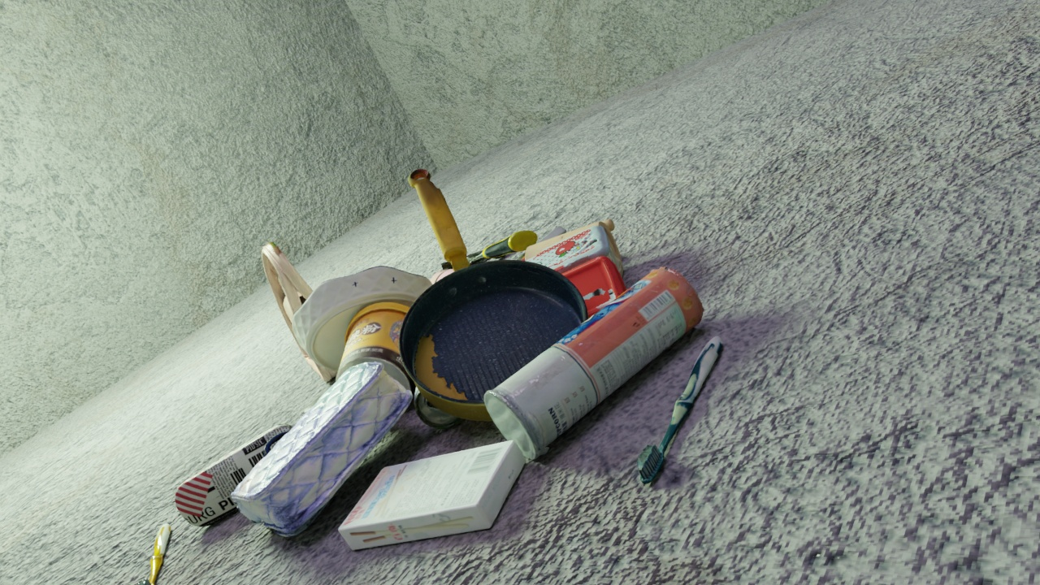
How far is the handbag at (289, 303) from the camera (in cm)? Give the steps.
Edge pixels: (272, 242), (328, 382)
Physical span: about 24.7 cm
Span in pixels = sqrt((328 - 272)^2 + (382 - 242)^2) = 151 px
Focal length: about 750 px
Distance = focal length * physical span / span in pixels = 750 * 24.7 / 151 = 122.7 cm
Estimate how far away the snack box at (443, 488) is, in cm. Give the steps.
Edge pixels: (347, 517), (515, 481)
Physical span: about 15.0 cm
Span in pixels = sqrt((515 - 347)^2 + (517 - 481)^2) = 172 px
Distance = focal length * physical span / span in pixels = 750 * 15.0 / 172 = 65.4 cm
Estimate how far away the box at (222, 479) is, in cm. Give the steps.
Edge pixels: (174, 501), (290, 427)
Physical span: about 16.5 cm
Span in pixels = sqrt((290 - 174)^2 + (501 - 427)^2) = 138 px
Distance = focal length * physical span / span in pixels = 750 * 16.5 / 138 = 89.7 cm
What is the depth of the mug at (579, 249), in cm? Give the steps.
Edge pixels: (523, 259), (613, 238)
Physical span: about 12.2 cm
Span in pixels = sqrt((613 - 523)^2 + (259 - 238)^2) = 92 px
Distance = focal length * physical span / span in pixels = 750 * 12.2 / 92 = 99.5 cm
